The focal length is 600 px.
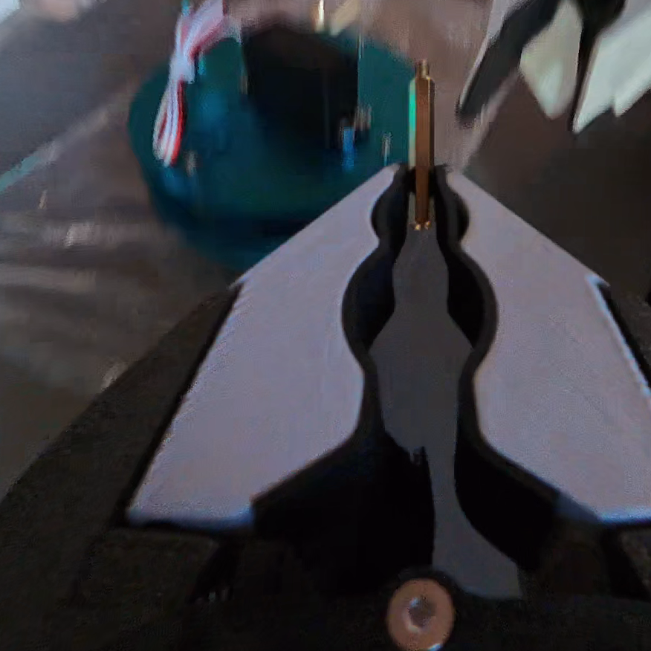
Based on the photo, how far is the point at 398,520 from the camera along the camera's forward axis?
0.641ft

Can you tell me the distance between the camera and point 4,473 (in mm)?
212

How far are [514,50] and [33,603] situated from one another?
0.618 ft

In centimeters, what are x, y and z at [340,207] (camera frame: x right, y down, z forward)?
(0.4, -2.4, 11.4)

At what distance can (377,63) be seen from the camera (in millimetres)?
249

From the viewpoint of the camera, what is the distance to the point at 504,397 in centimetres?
7.6

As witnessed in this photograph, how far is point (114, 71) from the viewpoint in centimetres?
32.0

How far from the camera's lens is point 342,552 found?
192 mm

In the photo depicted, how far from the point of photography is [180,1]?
0.36 metres

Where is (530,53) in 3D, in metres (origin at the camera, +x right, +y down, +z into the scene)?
(0.076, -0.102, 0.199)

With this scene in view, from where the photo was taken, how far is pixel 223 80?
239 millimetres

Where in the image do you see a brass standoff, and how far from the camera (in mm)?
(422,132), 144 mm
